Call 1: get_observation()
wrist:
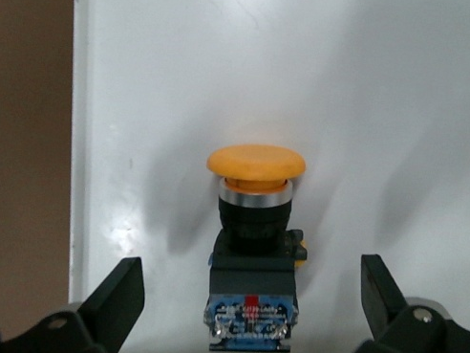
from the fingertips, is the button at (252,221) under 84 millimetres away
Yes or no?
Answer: Yes.
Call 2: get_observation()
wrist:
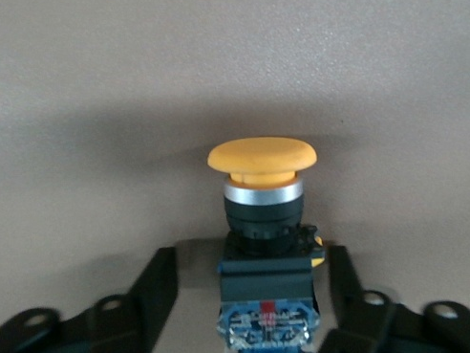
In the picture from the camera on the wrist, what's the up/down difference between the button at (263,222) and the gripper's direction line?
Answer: Up 29 millimetres.
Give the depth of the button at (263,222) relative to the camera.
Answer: About 133 millimetres.
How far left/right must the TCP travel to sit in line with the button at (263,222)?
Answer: Right 6 millimetres.
